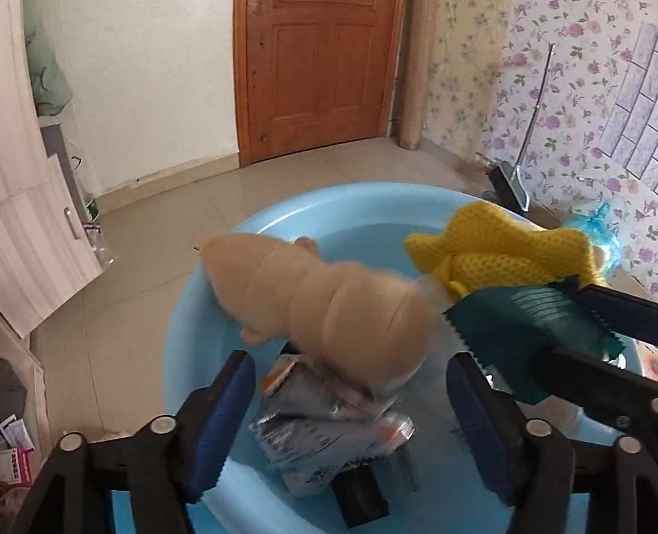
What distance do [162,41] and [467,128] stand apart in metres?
1.423

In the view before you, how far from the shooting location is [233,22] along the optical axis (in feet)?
3.578

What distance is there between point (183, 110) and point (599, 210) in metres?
1.715

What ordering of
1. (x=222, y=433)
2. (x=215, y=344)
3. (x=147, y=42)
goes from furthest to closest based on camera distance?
(x=147, y=42), (x=215, y=344), (x=222, y=433)

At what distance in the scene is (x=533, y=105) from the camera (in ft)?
3.784

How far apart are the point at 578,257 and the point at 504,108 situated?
1.517 meters

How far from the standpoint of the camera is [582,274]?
123 mm

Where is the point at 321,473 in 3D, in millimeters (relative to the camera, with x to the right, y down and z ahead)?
(-5, 94, 137)

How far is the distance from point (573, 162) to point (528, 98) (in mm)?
332

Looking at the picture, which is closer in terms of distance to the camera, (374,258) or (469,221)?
(469,221)

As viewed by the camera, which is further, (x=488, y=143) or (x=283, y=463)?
(x=488, y=143)

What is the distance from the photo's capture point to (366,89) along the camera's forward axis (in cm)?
164.0

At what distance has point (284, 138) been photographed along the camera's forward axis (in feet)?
5.205

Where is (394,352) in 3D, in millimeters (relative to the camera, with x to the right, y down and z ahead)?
(22, 30, 116)

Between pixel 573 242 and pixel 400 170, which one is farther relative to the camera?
pixel 400 170

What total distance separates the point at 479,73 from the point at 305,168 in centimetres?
95.1

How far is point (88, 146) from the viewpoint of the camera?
1074 mm

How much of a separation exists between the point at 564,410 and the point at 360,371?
100 millimetres

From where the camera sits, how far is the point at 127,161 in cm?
122.2

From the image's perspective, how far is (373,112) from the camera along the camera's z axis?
69.19 inches

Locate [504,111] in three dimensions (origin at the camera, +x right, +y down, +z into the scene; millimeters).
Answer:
(777, -700, 1287)

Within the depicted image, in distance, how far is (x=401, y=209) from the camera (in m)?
0.246

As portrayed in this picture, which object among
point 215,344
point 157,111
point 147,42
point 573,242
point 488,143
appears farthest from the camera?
point 488,143
